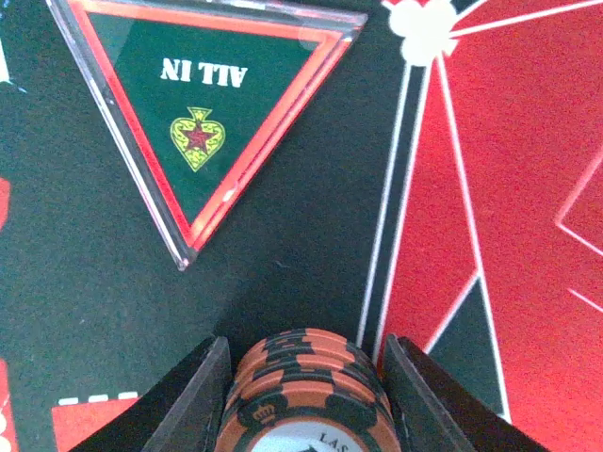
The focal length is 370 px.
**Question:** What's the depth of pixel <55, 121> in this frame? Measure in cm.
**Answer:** 8.7 centimetres.

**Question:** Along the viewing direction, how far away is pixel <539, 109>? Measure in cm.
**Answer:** 9.3 centimetres.

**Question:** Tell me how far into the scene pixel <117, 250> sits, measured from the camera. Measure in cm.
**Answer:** 9.1 centimetres.

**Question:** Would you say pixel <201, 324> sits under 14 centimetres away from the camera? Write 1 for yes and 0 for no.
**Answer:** 1

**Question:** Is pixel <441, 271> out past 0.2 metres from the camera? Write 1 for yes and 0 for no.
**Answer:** 0

